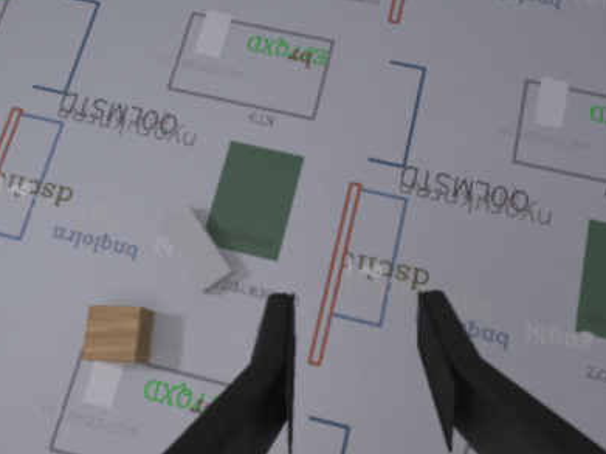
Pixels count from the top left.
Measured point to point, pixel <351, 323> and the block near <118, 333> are 0.16m apart.
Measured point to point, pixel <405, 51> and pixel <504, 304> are 0.21m apart.
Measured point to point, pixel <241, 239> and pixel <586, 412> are 0.27m apart.
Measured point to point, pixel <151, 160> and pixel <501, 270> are 0.28m apart.
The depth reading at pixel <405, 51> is 0.54m.
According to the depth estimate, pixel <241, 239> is 0.51m from the camera.
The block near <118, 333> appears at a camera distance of 0.46m.
